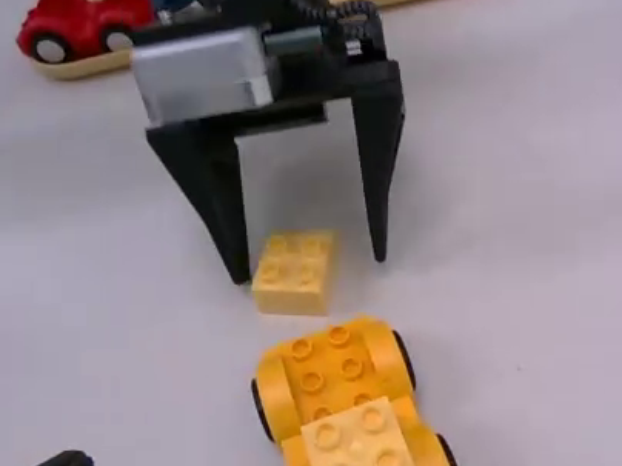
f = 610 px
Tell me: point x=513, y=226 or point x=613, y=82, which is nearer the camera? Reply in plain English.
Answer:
Looks like point x=513, y=226.
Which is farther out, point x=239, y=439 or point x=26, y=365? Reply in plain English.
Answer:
Point x=26, y=365, it's more distant.
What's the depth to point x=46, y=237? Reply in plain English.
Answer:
Somewhere near 0.347 metres.
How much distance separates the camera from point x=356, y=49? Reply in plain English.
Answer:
The depth is 0.252 metres.
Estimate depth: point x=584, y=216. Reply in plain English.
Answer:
Looks like 0.289 metres.
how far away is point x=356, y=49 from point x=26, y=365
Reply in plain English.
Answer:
Roughly 0.206 metres.
